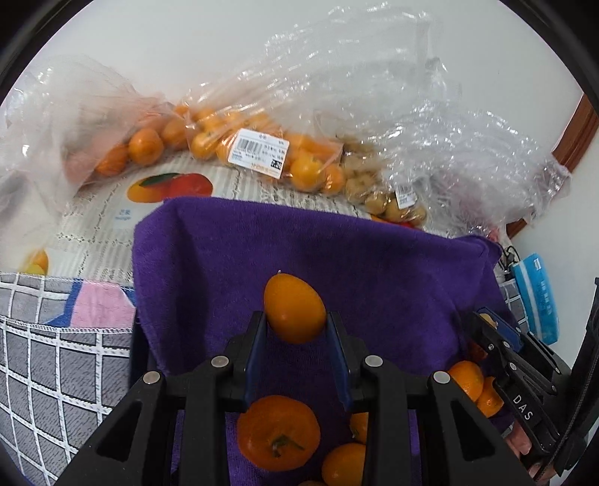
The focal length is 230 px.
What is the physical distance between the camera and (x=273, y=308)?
11.4cm

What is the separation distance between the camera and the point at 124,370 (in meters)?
0.097

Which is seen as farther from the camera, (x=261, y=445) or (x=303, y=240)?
(x=303, y=240)

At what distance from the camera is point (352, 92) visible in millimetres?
183

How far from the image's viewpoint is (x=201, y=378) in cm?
6.7

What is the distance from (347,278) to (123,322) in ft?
0.538

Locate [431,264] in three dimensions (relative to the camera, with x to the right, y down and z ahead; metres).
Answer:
(0.136, 0.004, 0.204)

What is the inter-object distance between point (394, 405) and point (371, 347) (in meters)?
0.100

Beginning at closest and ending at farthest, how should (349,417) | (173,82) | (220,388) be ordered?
(220,388), (349,417), (173,82)

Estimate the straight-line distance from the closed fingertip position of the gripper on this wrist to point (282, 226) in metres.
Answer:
0.063

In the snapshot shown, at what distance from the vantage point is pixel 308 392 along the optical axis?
12.3 cm

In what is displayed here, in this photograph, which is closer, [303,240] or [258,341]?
[258,341]

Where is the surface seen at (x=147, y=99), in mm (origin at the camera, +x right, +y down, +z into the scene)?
(-142, -154, 145)

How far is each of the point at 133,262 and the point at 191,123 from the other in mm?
173

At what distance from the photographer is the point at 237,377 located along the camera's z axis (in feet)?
0.237

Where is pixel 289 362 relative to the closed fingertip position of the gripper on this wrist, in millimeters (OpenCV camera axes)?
(-3, 28, 0)

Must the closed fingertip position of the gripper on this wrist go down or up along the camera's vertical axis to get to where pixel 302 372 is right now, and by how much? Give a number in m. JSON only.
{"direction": "down", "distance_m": 0.034}

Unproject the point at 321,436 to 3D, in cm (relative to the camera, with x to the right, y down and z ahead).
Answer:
(1.5, 10.8, 10.9)

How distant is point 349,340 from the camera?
9.3cm

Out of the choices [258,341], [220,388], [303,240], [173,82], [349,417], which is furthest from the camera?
[173,82]

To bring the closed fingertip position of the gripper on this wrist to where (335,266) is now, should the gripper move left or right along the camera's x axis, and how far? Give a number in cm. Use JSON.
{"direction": "right", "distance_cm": 3.1}

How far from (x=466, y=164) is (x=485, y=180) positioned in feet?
0.104

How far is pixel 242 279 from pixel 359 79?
0.726 feet

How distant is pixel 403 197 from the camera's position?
218 mm

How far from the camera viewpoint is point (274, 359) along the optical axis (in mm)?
130

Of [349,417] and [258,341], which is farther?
[349,417]

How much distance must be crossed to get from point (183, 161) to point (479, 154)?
31.8 cm
